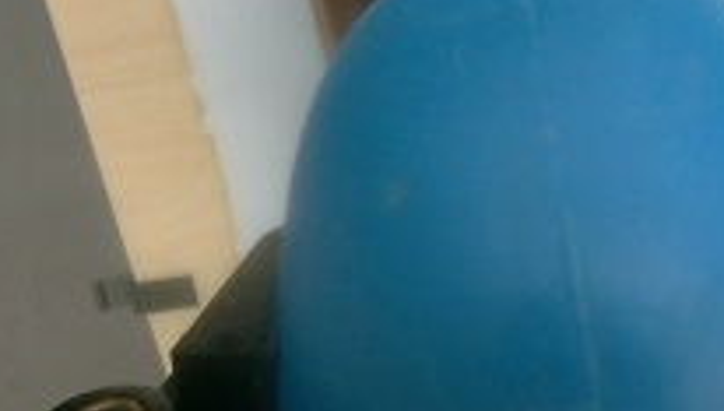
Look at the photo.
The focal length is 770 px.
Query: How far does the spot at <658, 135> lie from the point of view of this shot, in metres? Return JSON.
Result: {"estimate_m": 0.07}
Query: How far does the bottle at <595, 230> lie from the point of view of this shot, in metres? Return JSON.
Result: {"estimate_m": 0.07}
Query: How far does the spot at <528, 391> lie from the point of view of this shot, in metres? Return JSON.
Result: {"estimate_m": 0.06}
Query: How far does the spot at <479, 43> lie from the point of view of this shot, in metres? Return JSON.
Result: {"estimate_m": 0.08}
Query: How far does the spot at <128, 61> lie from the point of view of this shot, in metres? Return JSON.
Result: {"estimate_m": 0.49}
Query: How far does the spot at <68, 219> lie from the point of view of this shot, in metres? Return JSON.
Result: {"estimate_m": 1.27}
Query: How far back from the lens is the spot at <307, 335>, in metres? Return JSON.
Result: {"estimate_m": 0.08}
